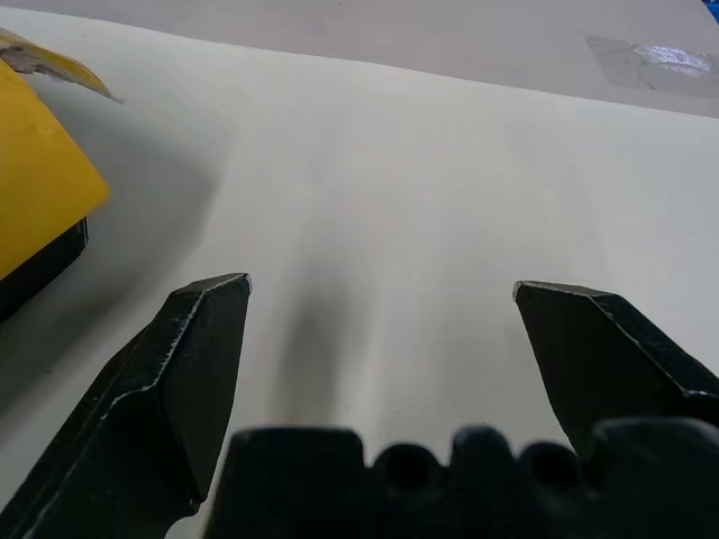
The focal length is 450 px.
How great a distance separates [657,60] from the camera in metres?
0.25

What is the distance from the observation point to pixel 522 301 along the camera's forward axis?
0.10m

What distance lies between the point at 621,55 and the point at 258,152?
0.22 m

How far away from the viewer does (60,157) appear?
0.11 meters

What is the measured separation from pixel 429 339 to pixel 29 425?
0.10 metres

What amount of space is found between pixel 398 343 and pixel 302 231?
4.8 cm

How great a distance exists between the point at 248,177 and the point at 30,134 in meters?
0.06

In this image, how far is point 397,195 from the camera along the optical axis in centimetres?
15.7

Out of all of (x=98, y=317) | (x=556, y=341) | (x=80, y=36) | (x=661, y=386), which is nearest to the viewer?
(x=661, y=386)

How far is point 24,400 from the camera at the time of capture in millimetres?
106

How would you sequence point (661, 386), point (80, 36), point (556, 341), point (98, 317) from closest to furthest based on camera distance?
point (661, 386), point (556, 341), point (98, 317), point (80, 36)

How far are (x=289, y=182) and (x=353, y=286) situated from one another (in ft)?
0.15

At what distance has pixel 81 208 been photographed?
0.12 meters

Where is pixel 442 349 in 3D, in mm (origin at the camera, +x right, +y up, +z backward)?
(25, -23, -125)

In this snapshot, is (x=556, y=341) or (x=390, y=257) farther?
(x=390, y=257)

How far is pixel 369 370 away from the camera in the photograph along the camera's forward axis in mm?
121

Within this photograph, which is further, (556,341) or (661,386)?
(556,341)

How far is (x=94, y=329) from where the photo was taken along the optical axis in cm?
11.9

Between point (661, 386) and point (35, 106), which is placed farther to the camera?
point (35, 106)

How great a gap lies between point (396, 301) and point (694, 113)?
206 mm

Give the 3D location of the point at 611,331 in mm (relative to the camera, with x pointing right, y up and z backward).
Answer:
(41, -10, -69)

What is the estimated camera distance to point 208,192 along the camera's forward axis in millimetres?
148

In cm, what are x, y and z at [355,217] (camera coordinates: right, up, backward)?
(0.1, 1.7, -15.0)
